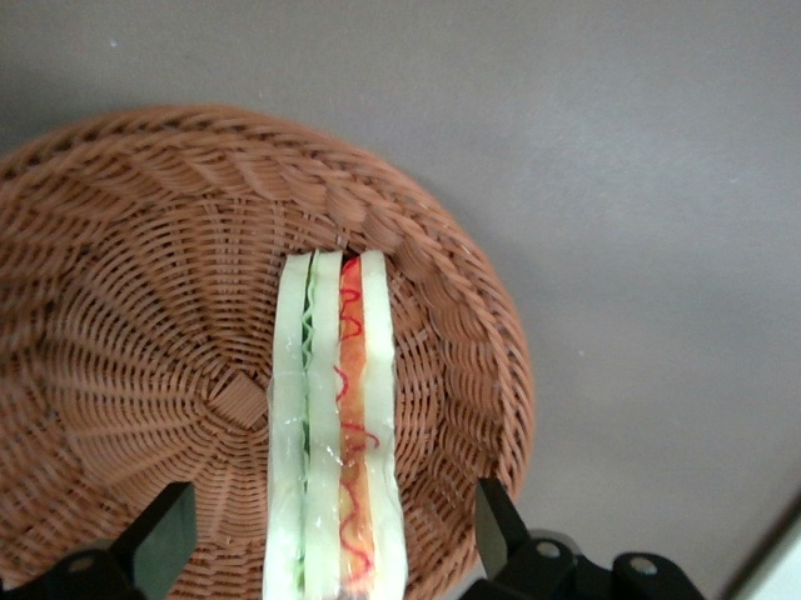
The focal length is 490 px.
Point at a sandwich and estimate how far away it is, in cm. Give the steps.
Position in the image: (336, 425)
Edges: (269, 425), (394, 425)
Apparent span = 394 − 269 = 125 px
Actual span ≈ 5.1 cm
Distance from the camera = focal length × actual span / apparent span = 490 × 5.1 / 125 = 20.0 cm
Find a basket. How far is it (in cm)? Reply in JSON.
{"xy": [149, 311], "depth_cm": 24.2}
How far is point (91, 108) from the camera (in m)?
0.227
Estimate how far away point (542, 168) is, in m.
0.247
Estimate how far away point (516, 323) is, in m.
0.217
